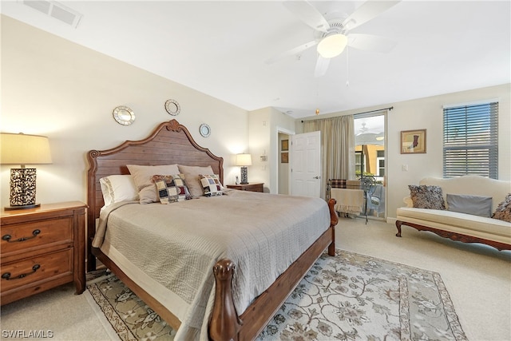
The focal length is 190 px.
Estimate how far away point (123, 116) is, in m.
2.570
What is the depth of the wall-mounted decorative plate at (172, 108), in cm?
310.7
